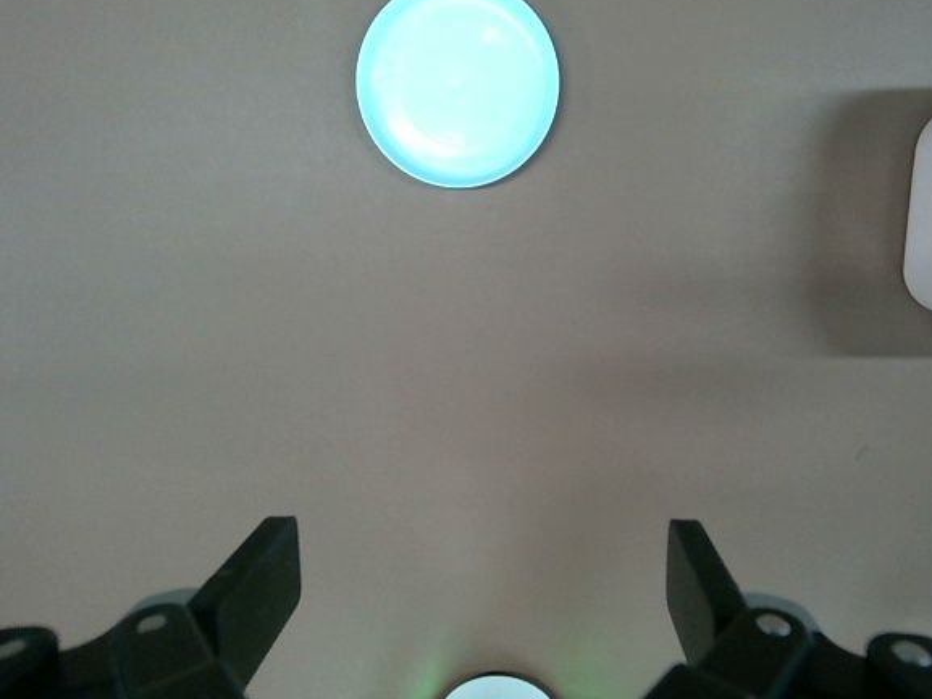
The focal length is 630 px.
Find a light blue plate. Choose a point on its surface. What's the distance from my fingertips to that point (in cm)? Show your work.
Where the fingertips would meet: pixel (482, 555), depth ≈ 16.4 cm
Light blue plate: pixel (457, 70), depth ≈ 57.4 cm
Ahead = object depth - fingertip depth = 57.4 - 16.4 = 41.0 cm
Right of the fingertips ≈ -4.9 cm
Down from the fingertips ≈ -29.1 cm
Straight-line distance = √(ahead² + right² + down²) = √(41.0² + (-4.9)² + (-29.1)²) = 50.5 cm
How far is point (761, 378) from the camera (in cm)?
63.1
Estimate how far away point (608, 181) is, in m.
0.60
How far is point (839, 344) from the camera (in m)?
0.62
